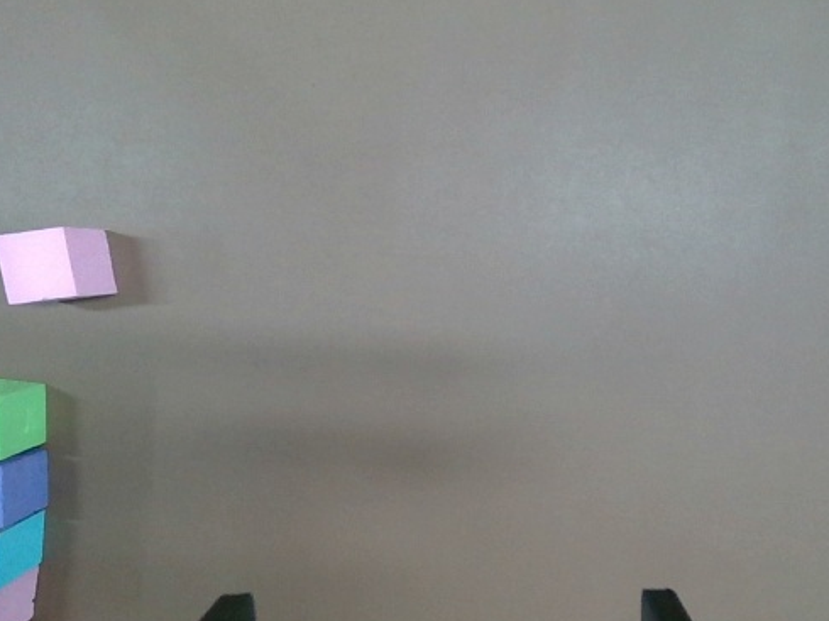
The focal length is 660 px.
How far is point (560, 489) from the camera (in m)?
0.630
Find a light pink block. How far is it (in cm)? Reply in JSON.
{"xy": [48, 264], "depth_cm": 55.3}
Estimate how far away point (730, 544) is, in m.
0.630
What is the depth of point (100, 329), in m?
0.623
